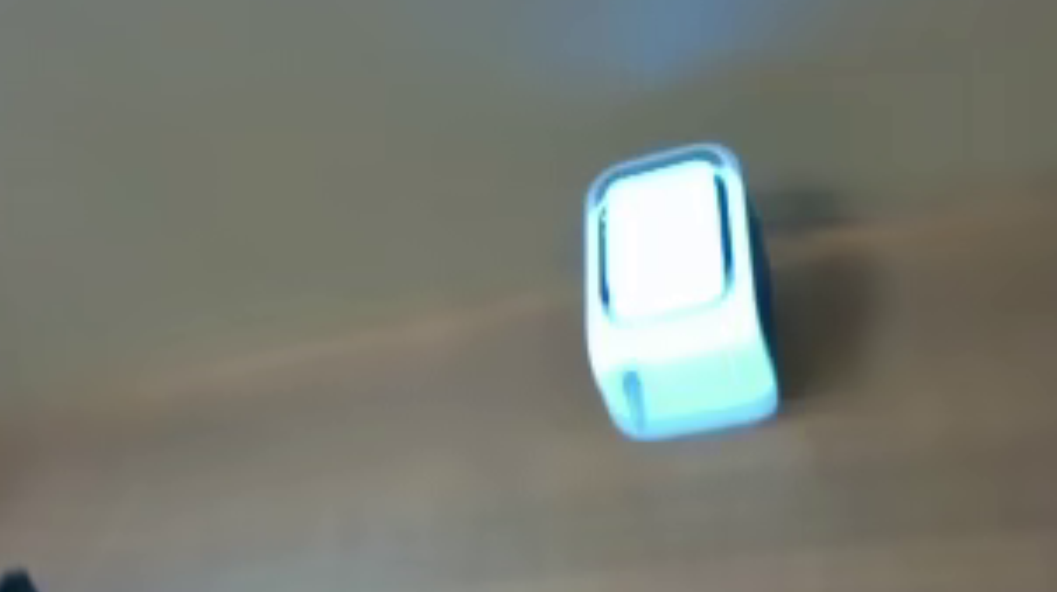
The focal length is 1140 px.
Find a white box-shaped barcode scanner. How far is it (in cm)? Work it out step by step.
Location: (673, 260)
Edge pixels: (585, 299), (766, 285)
Size in pixels = √((766 − 585)² + (299 − 285)²) = 182 px
Physical size ≈ 9.5 cm
Distance = focal length × physical size ÷ size in pixels = 1140 × 9.5 ÷ 182 = 59.5 cm
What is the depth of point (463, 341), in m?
0.73
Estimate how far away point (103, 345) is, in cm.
86.5
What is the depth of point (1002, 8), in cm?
58.5
